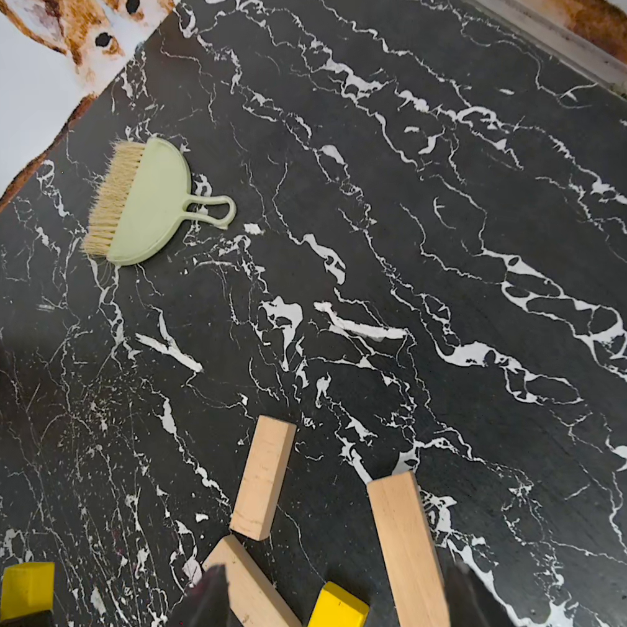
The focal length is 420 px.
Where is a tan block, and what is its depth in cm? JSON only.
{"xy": [406, 564], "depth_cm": 24.6}
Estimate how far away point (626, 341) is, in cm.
24.3
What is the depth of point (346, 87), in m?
0.348
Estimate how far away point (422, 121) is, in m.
0.317
